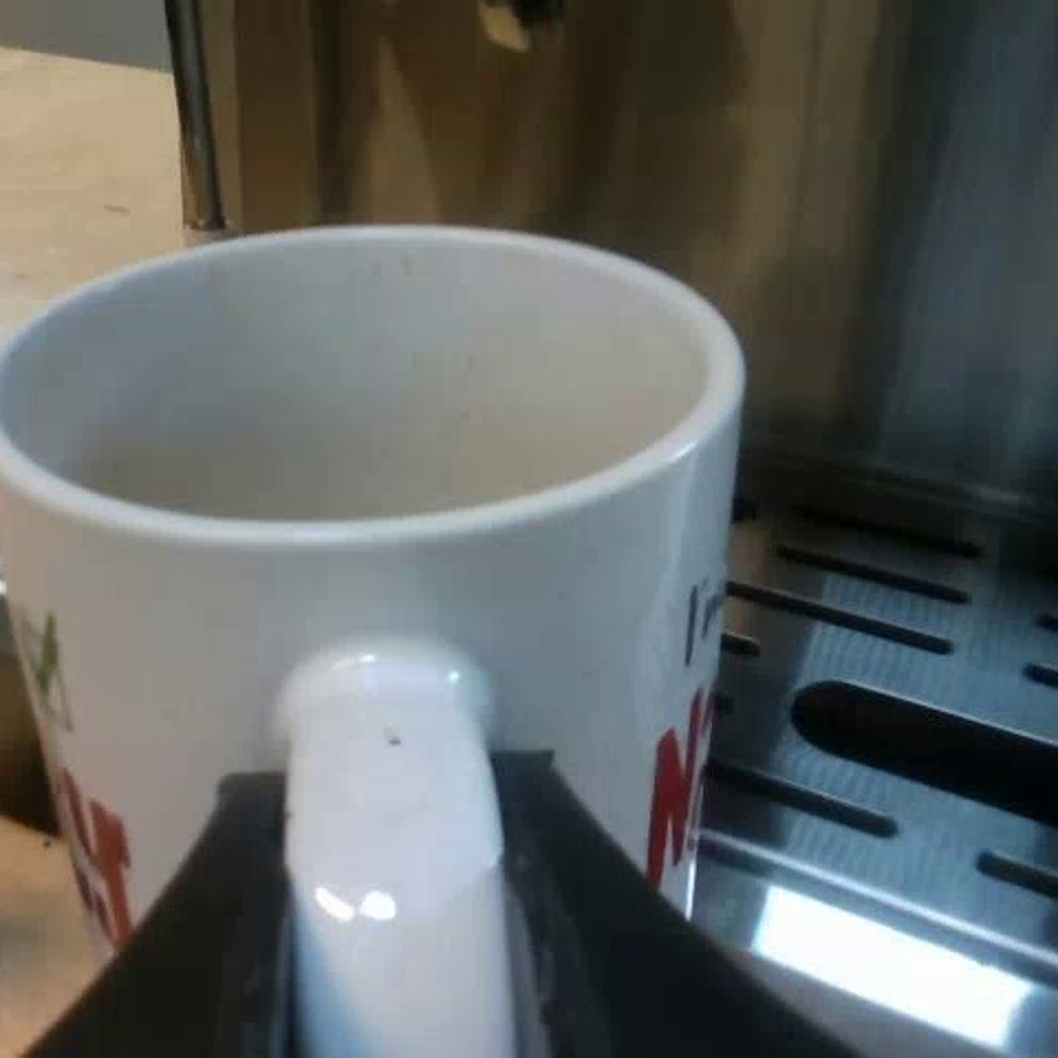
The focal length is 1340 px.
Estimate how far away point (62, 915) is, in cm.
27.8
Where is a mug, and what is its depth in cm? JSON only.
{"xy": [360, 505], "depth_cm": 19.1}
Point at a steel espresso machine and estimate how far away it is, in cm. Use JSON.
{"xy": [845, 166], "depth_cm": 25.5}
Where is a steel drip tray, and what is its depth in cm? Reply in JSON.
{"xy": [884, 816], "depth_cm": 22.0}
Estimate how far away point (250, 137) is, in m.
0.310
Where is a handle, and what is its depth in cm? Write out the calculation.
Location: (395, 843)
Endpoints: (286, 857), (500, 845)
Size in pixels = sqrt((500 - 286)**2 + (857 - 845)**2) = 214 px
Real size ~ 1.5 cm
Distance from the camera = focal length * real size / size in pixels = 1340 * 1.5 / 214 = 9.4 cm
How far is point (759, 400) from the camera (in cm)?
29.1
